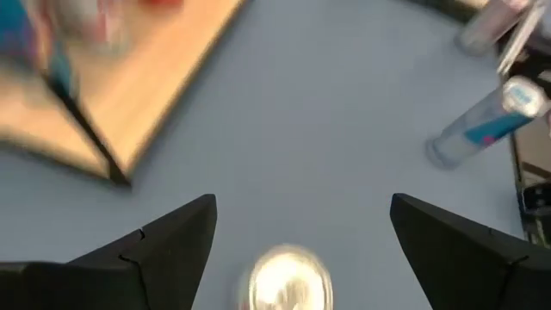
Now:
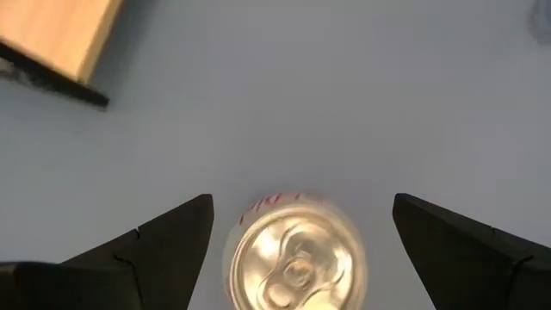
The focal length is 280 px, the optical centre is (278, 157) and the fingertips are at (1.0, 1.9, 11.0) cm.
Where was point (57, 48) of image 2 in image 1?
[120, 138]
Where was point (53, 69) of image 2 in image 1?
[111, 156]
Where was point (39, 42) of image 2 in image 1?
[110, 131]
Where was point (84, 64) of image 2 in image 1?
[132, 154]
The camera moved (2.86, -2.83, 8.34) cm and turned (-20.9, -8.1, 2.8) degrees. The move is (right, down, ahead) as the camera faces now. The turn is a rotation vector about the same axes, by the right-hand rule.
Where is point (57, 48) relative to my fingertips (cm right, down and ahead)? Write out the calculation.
Same point in image 1: (120, 138)
Lens distortion: small
Corrected for the turn = (120, 138) rotated by (20.9, 8.1, -2.8) degrees = (154, 40)
Shift in x = 154 - 57 = 97 px
Pixels from centre = 154 - 278 = -124 px
Depth = (focal length · move right - pixels from centre · move ahead) / shift = (280 · 2.86 - (-124) · 8.34) / 97 = (800.8 - (-1034.16)) / 97 = 1834.96 / 97 = 18.9 cm
Right of the camera ≈ -15.2 cm
Down from the camera ≈ -7.5 cm
Offset = (right, down, depth) - fingertips = (-15.2, -7.5, 18.9) - (1.0, 1.9, 11.0) = (-16.2, -9.4, 7.9) cm
If I closed now, would that point be between the fingertips? no
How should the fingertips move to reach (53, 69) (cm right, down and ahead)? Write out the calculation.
Same point in image 1: (111, 156)
Lens distortion: small
Corrected for the turn = (111, 156) rotated by (20.9, 8.1, -2.8) degrees = (150, 60)
Shift in x = 150 - 53 = 97 px
Pixels from centre = 150 - 278 = -128 px
Depth = (focal length · move right - pixels from centre · move ahead) / shift = (280 · 2.86 - (-128) · 8.34) / 97 = (800.8 - (-1067.52)) / 97 = 1868.32 / 97 = 19.3 cm
Right of the camera ≈ -15.7 cm
Down from the camera ≈ -6.2 cm
Offset = (right, down, depth) - fingertips = (-15.7, -6.2, 19.3) - (1.0, 1.9, 11.0) = (-16.7, -8.1, 8.3) cm
If I closed now, would that point be between the fingertips? no
